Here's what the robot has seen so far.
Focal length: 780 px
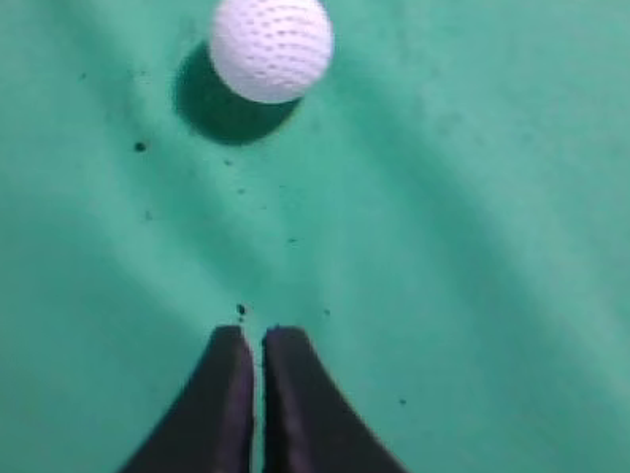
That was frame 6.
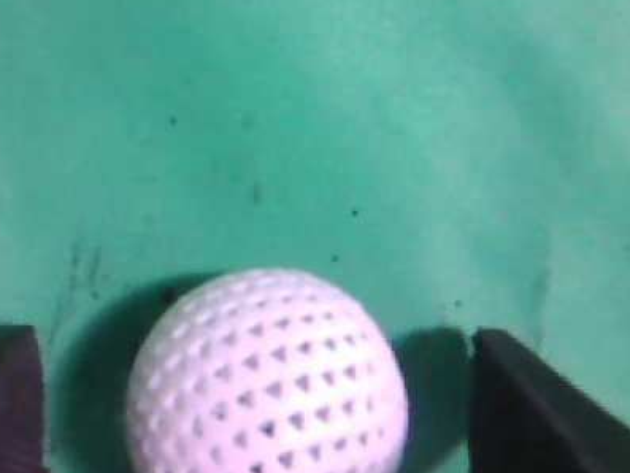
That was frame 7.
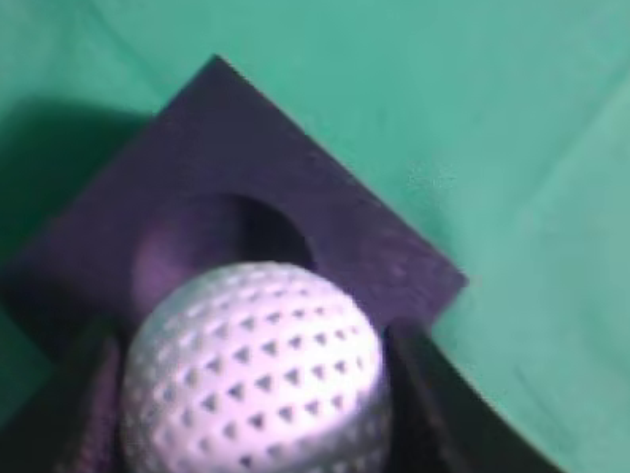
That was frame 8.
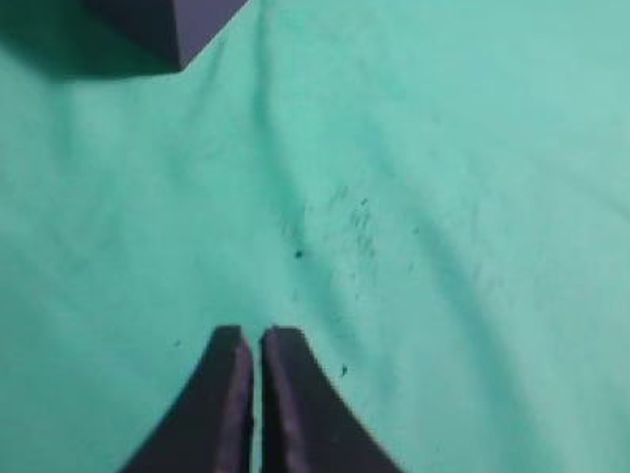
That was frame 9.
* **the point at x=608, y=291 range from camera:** 0.43 m.
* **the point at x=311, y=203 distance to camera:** 0.44 m.
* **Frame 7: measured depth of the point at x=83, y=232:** 0.13 m.
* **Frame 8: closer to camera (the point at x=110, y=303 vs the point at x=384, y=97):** The point at x=110, y=303.
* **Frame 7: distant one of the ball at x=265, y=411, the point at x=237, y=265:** The point at x=237, y=265.
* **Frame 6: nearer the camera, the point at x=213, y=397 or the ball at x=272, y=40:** The point at x=213, y=397.
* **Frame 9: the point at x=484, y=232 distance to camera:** 0.44 m.
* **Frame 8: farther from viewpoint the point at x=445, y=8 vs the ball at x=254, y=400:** The point at x=445, y=8.
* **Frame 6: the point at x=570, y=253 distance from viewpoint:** 0.26 m.
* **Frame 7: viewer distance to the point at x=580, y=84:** 0.13 m.
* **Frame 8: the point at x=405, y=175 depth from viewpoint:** 0.28 m.
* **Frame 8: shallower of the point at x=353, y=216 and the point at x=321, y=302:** The point at x=321, y=302.
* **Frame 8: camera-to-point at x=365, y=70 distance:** 0.28 m.
